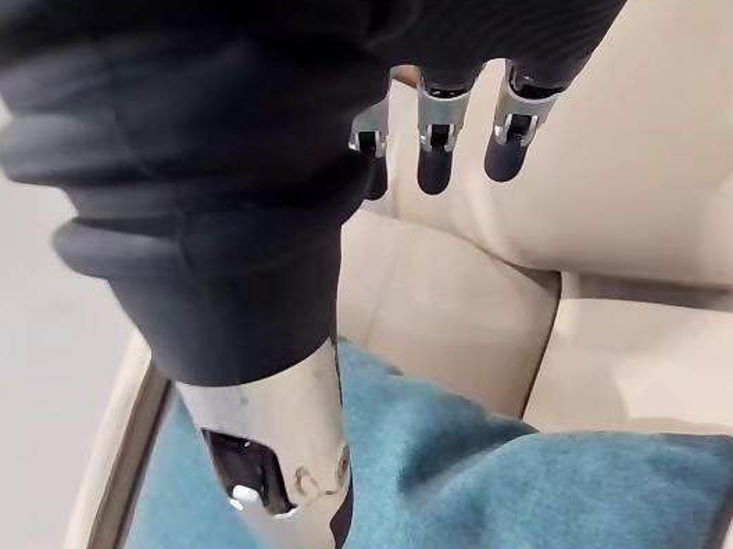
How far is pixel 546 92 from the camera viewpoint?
0.401 ft

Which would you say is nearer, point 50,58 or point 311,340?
point 50,58

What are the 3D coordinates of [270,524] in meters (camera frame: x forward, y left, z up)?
(0.084, 0.019, -0.050)

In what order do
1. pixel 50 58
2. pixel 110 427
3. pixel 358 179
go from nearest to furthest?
1. pixel 50 58
2. pixel 358 179
3. pixel 110 427

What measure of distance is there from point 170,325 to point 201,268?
0.01 metres

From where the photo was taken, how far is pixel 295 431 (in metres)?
0.07

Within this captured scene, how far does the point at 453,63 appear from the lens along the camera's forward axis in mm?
73

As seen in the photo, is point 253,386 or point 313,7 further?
point 253,386

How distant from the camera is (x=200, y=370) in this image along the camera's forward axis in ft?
0.22

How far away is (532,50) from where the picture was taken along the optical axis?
73mm

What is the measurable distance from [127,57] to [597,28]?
0.232ft

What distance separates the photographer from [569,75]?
9.5 centimetres

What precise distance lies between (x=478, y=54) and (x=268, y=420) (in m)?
0.07

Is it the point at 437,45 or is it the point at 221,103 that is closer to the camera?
the point at 221,103

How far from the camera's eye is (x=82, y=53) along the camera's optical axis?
42 mm

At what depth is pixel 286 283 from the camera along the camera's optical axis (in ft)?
0.20

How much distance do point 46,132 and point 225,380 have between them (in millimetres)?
41

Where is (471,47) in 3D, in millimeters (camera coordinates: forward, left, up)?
(69, -17, 38)

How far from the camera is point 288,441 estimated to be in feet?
0.25

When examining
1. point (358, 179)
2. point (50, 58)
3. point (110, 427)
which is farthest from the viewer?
point (110, 427)

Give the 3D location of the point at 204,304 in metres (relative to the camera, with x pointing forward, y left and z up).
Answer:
(0.060, 0.023, -0.004)

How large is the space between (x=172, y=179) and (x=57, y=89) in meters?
0.01
